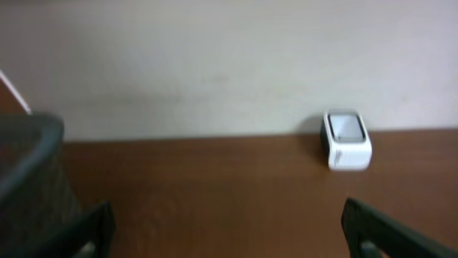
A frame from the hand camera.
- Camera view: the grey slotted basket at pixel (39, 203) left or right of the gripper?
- Left
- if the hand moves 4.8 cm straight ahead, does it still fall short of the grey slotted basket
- Yes
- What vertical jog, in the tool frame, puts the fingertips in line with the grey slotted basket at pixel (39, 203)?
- Down by 8.5 cm
